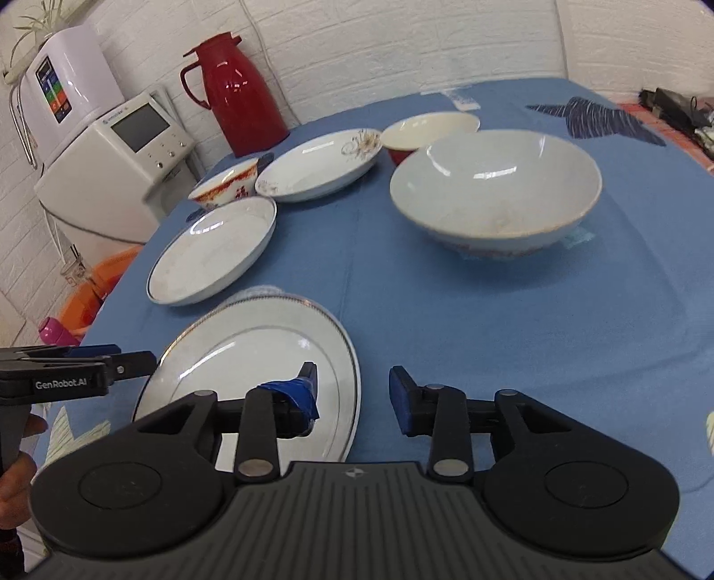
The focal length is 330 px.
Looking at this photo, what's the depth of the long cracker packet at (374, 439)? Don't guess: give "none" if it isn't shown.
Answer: none
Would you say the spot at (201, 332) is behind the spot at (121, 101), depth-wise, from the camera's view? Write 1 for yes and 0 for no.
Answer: 0
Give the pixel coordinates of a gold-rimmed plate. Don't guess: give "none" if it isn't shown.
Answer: (250, 353)
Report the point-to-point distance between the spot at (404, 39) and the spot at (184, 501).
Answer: roughly 30.8 in
